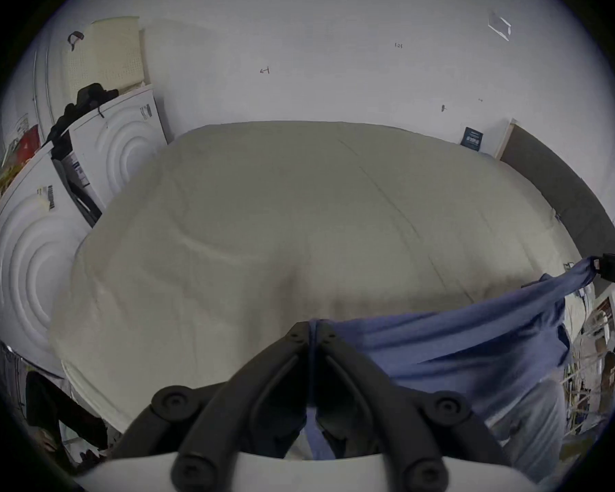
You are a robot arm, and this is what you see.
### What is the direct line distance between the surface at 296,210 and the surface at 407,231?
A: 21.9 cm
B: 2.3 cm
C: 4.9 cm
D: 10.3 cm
A

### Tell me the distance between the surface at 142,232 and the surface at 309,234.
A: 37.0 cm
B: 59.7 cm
A

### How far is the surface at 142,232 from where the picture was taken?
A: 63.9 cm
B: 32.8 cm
B

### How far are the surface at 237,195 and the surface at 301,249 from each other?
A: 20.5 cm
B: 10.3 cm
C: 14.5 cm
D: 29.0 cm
A

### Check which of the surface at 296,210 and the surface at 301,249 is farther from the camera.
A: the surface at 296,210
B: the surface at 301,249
A

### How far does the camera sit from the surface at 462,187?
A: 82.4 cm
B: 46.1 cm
B

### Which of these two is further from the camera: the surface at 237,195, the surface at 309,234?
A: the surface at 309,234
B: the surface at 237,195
B

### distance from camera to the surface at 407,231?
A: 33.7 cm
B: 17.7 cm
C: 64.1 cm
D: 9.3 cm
A

